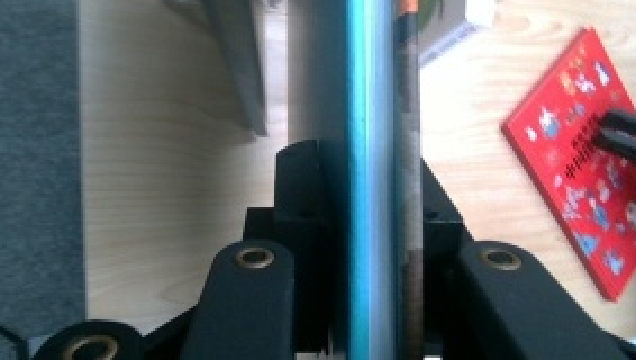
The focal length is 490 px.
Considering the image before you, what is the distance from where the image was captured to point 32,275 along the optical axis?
33.61 inches

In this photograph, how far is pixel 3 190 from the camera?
32.78 inches

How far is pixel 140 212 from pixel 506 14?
394mm

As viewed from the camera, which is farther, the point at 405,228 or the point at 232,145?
the point at 232,145

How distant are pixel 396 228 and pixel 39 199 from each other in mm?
942

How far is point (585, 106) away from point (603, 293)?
8.09 inches

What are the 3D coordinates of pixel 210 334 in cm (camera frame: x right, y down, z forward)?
(-1.3, 1.9, 5.9)

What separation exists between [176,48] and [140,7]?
3.5 centimetres

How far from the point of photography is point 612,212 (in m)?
0.544

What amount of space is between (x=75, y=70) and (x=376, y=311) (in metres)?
0.969

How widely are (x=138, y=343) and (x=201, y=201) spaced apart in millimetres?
286

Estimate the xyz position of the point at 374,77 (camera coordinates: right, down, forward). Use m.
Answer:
(0.008, -0.015, 0.071)

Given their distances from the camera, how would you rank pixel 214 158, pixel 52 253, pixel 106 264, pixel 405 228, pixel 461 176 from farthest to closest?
pixel 52 253 > pixel 461 176 > pixel 214 158 > pixel 106 264 > pixel 405 228

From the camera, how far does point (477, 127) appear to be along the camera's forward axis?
465 mm

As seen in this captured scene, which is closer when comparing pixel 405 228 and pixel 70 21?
pixel 405 228

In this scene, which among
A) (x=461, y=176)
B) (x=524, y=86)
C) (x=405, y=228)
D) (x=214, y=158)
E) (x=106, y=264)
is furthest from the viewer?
(x=524, y=86)

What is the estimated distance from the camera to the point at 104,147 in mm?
310

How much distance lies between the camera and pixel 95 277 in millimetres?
307

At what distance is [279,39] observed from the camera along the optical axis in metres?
0.368

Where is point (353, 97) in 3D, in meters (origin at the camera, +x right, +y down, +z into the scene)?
(0.005, -0.012, 0.072)

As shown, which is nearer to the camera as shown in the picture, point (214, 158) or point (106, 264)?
point (106, 264)

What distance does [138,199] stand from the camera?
320 millimetres

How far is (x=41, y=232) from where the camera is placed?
2.825ft
